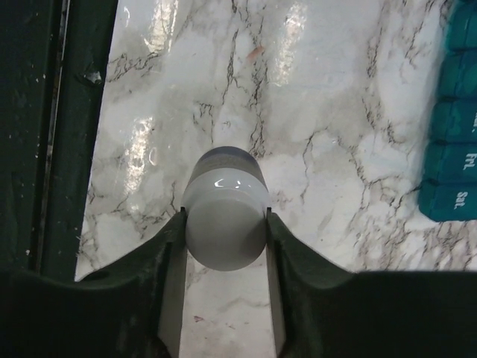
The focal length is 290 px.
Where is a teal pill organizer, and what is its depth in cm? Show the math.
Pixel: (455, 117)
Edges: (453, 101), (453, 142)
Apparent size = 142 - 101 = 41 px
Real size ~ 2.7 cm
Depth = focal length * real size / apparent size = 290 * 2.7 / 41 = 19.1 cm
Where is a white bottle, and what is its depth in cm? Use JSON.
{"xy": [226, 201], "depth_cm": 13.4}
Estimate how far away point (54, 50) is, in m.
0.190
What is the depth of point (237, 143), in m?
0.211
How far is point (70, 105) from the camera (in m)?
0.202
